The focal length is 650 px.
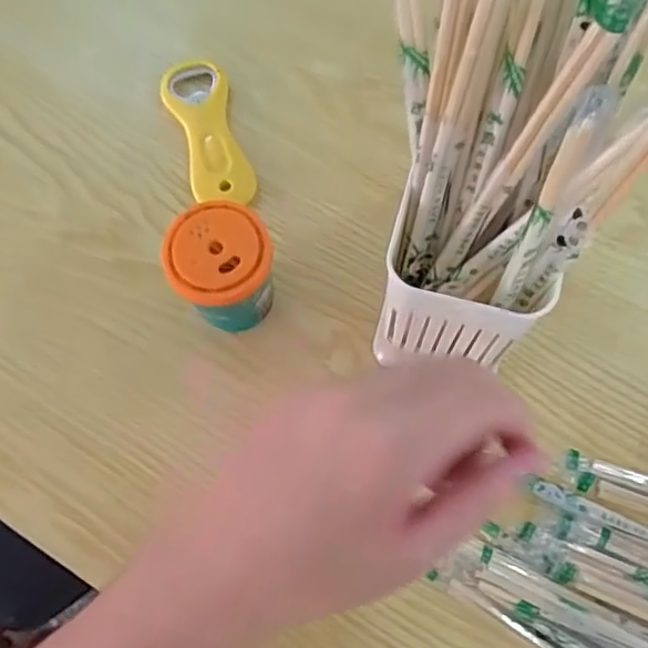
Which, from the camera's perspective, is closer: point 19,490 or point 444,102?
point 444,102

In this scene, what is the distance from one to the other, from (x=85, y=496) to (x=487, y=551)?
239 millimetres

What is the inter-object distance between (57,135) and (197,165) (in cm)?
10.6

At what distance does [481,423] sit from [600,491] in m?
0.187

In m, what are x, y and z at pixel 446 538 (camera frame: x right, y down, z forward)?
(0.045, 0.078, 0.236)

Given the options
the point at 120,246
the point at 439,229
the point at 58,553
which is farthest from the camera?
the point at 120,246

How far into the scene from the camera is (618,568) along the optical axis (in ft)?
1.131

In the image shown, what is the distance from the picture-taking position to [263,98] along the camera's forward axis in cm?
48.4

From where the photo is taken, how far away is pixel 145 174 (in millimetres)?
460

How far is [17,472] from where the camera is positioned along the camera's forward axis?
15.47 inches

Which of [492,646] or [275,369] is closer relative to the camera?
[492,646]

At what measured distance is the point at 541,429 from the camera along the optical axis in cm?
38.4

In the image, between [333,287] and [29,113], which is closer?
[333,287]

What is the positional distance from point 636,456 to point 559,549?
80mm

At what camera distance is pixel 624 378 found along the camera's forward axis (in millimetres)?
408

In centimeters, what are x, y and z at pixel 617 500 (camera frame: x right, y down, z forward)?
(16.8, 10.1, 37.3)

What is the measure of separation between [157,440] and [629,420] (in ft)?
0.951

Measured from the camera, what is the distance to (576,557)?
34.4 centimetres

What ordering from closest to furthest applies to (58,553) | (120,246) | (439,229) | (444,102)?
(444,102)
(439,229)
(58,553)
(120,246)

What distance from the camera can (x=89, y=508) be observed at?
1.283 feet

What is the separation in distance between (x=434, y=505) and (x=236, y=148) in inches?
12.04

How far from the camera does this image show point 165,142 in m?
0.468

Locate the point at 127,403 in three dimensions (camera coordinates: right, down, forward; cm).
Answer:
(-12.4, 5.0, 41.0)
